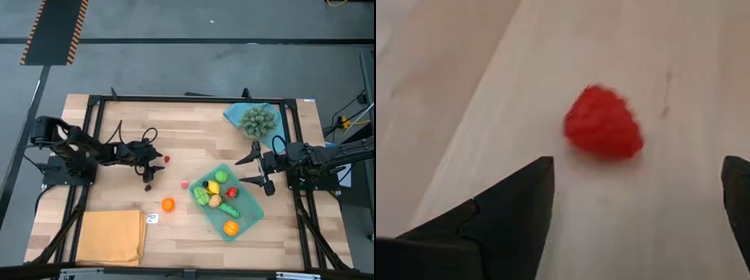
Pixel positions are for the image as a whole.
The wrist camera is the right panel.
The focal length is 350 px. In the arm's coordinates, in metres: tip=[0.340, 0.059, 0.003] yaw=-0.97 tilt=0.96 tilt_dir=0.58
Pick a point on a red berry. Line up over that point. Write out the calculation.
Red berry: pixel (603, 121)
Going straight down, the gripper lands at: (628, 189)
Error right in the image ≈ -0.009 m
Error up in the image ≈ 0.017 m
Image right, in the arm's axes = (cos(yaw), sin(yaw)) = (cos(-0.97), sin(-0.97)) = (0.565, -0.825)
Image up, in the arm's axes = (-sin(yaw), cos(yaw)) = (0.825, 0.565)
Move = error right × image right + error up × image up = -0.009 × (0.565, -0.825) + 0.017 × (0.825, 0.565) = (0.009, 0.017) m
Target = tip + move = (0.340, 0.059) + (0.009, 0.017) = (0.349, 0.076) m
Length of the move = √(0.009² + 0.017²) = 0.019 m
Lined up already (within 0.02 m)? 0.019 < 0.02, so yes
